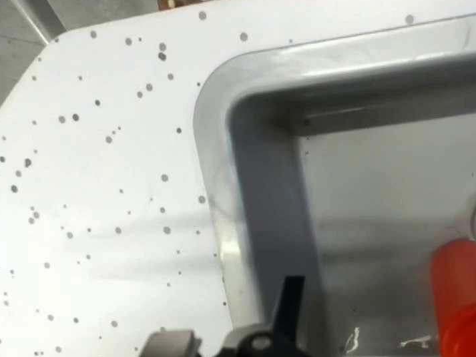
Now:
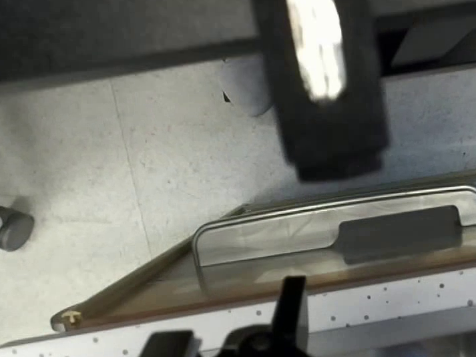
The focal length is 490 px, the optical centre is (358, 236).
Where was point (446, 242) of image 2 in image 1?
out of view
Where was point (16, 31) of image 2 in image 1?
out of view
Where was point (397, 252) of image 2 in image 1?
out of view
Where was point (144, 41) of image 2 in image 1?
out of view
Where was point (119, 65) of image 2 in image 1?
out of view
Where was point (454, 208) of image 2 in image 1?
out of view
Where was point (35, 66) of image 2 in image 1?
out of view
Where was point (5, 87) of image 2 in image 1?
out of view
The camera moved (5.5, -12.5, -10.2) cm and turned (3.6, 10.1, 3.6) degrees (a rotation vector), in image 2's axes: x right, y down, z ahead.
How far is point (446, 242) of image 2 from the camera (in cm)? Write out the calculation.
In image 1: out of view, so can't triangulate
Depth by eye: about 33.6 cm
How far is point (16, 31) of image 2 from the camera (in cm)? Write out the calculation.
In image 1: out of view, so can't triangulate
Depth by eye: about 10.6 cm
